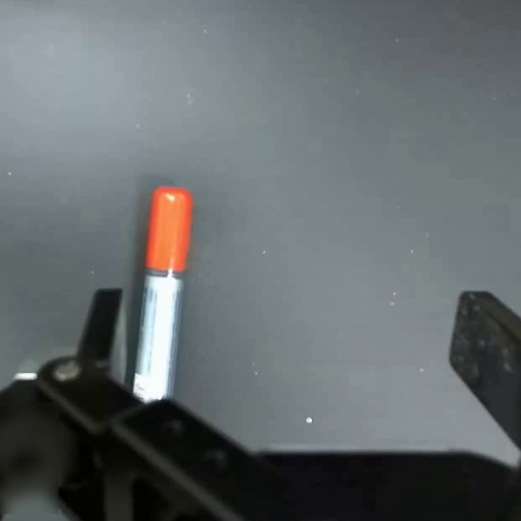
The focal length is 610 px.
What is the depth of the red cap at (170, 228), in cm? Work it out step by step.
Physical span ≈ 3.7 cm
Opposite edges: (165, 270), (175, 188)
Span in pixels = sqrt((175 - 165)^2 + (270 - 188)^2) = 83 px
Depth = focal length * physical span / span in pixels = 610 * 3.7 / 83 = 27.2 cm
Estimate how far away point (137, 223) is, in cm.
28.8
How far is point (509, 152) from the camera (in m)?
0.302
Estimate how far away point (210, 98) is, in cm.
28.4
